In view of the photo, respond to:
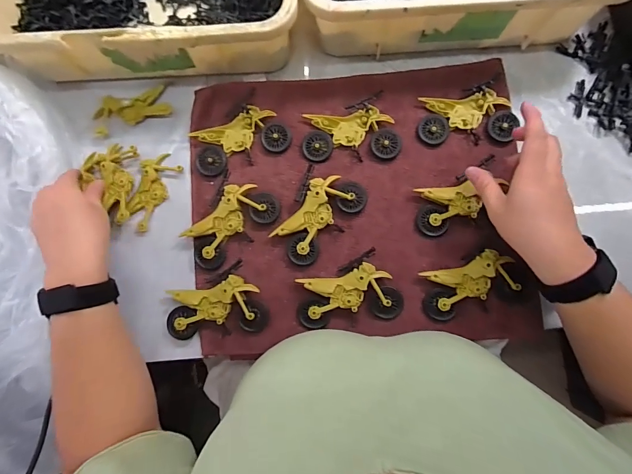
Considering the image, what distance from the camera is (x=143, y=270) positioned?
425 millimetres

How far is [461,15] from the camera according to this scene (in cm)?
39.4

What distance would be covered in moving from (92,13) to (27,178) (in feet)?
0.75

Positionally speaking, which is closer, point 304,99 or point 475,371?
point 475,371

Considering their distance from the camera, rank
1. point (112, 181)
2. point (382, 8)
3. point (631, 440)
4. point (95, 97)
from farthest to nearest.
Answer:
1. point (95, 97)
2. point (112, 181)
3. point (382, 8)
4. point (631, 440)

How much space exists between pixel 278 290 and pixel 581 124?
1.411 ft

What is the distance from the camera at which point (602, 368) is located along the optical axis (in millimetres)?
354

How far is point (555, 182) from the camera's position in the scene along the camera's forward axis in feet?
1.01

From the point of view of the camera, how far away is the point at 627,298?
1.042 ft

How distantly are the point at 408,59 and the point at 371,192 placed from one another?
185mm

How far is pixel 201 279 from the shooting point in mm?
423

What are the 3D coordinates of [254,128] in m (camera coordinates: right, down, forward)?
(-0.076, -0.135, 0.432)

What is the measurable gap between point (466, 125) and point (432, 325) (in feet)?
0.81

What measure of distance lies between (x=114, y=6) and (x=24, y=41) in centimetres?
13.9

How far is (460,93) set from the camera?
427 millimetres

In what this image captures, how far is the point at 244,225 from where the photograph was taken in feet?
1.38

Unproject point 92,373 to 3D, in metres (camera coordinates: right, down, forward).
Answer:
(-0.216, 0.132, 0.336)

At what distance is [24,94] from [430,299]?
514mm

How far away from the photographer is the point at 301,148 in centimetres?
43.0

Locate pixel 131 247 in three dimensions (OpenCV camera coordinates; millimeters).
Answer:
(-228, 13, 430)

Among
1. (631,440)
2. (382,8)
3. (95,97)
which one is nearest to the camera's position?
(631,440)

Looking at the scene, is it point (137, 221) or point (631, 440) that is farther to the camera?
point (137, 221)

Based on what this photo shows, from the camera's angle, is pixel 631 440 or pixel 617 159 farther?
pixel 617 159
